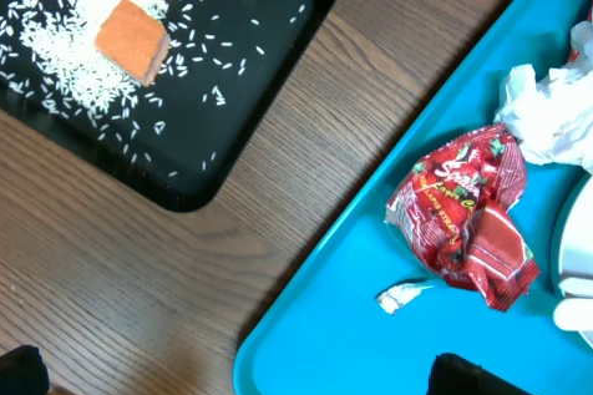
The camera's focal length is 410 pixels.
Input: When the red wrapper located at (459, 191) is moved to the black tray located at (177, 175), does it go right or left in the photo?
Output: left
Input: Does the red wrapper have a width smaller than 7.4 centimetres?
Output: no
